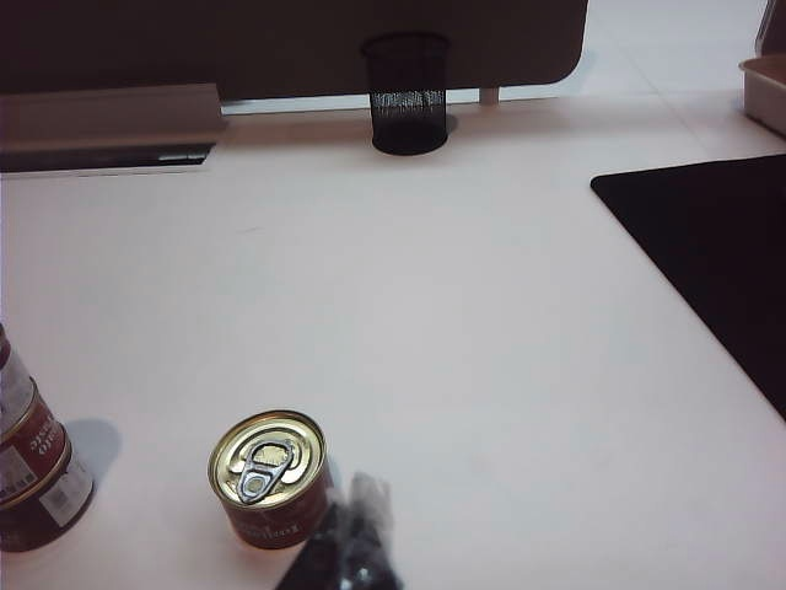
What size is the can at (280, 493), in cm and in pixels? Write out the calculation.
Actual size ~ 6.3 cm
Edges: (250, 418), (299, 541)
Size in pixels = sqrt((299 - 250)**2 + (541 - 418)**2) = 132 px
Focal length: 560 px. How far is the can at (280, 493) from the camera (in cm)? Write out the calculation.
Depth = focal length * actual size / size in pixels = 560 * 6.3 / 132 = 26.7 cm
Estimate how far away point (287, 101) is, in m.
0.746
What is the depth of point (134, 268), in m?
0.460
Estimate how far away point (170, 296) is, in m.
0.427
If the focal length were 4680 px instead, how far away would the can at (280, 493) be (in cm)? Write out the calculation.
Depth = focal length * actual size / size in pixels = 4680 * 6.3 / 132 = 223.4 cm
